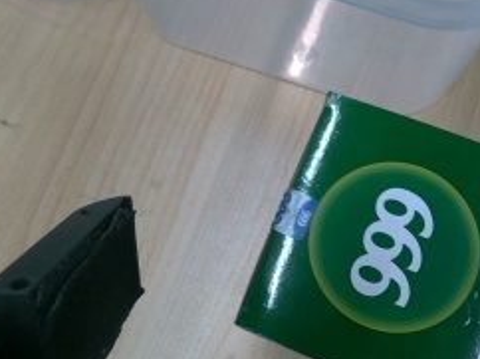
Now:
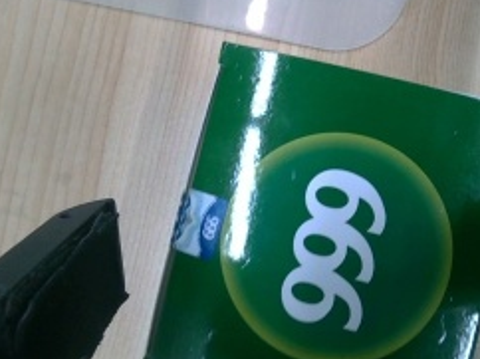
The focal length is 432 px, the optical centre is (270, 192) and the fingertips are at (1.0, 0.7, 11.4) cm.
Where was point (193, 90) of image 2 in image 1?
[273, 129]
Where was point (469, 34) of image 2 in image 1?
out of view
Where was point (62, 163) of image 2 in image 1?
[157, 172]
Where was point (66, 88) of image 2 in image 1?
[170, 114]
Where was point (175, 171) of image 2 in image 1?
[250, 189]
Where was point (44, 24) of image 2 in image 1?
[161, 64]
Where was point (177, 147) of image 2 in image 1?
[254, 171]
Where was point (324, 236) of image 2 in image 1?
[387, 234]
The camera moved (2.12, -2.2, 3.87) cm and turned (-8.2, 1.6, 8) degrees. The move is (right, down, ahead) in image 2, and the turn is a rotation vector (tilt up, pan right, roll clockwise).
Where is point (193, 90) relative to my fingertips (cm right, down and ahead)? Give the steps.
In image 1: (273, 129)
Lens distortion: small
Without the rotation = (273, 129) rotated by (8.2, -1.6, -8) degrees = (247, 65)
Disparity in x = 247 - 193 = 54 px
Pixels from centre = 247 - 270 = -23 px
Depth = (focal length * move right - pixels from centre * move ahead) / disparity = (432 * 2.12 - (-23) * 3.87) / 54 = (915.84 - (-89.01)) / 54 = 1004.85 / 54 = 18.6 cm
Right of the camera = (x - centre x) * depth / focal length = (193 - 270) * 18.6 / 432 = -3.3 cm
Down from the camera = (y - centre y) * depth / focal length = (90 - 192) * 18.6 / 432 = -4.4 cm
From the fingertips = (right, down, depth) - fingertips = (-3.3, -4.4, 18.6) - (1.0, 0.7, 11.4) = (-4.3, -5.1, 7.2) cm
If I closed now, would that point be between the fingertips? no
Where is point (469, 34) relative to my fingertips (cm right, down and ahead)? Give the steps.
In image 1: out of view, so can't triangulate
Depth ≈ 18.2 cm
Right of the camera = (x - centre x) * depth / focal length = (469 - 270) * 18.2 / 432 = 8.4 cm
Down from the camera = (y - centre y) * depth / focal length = (34 - 192) * 18.2 / 432 = -6.7 cm
From the fingertips = (right, down, depth) - fingertips = (8.4, -6.7, 18.2) - (1.0, 0.7, 11.4) = (7.4, -7.4, 6.8) cm
If I closed now, would that point be between the fingertips? no
